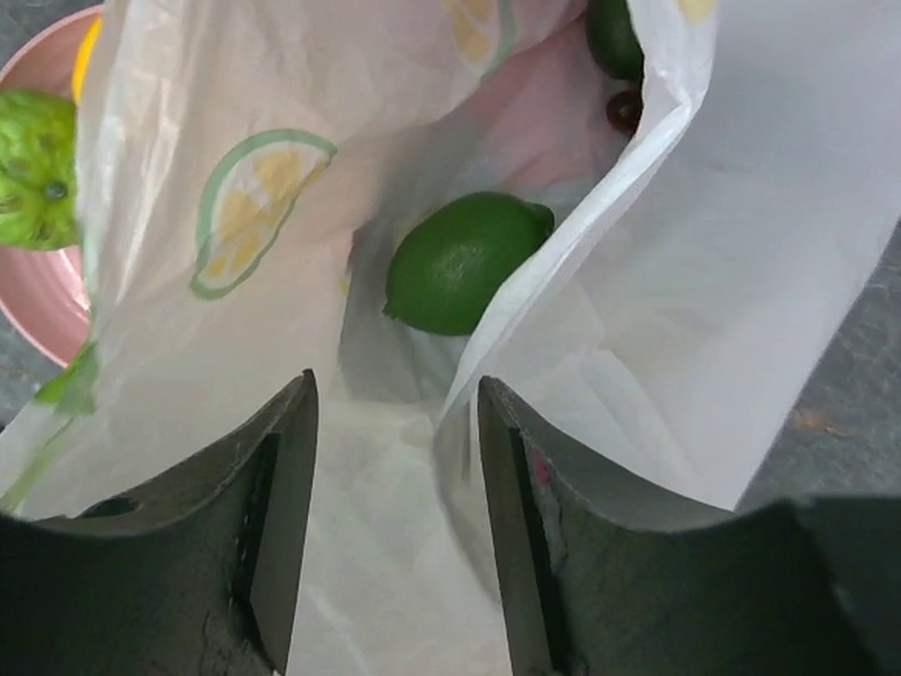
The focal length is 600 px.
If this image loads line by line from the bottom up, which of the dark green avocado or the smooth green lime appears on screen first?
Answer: The smooth green lime
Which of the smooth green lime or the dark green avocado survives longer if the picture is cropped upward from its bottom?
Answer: The dark green avocado
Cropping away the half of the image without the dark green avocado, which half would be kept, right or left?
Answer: Right
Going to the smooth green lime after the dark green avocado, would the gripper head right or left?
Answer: Left
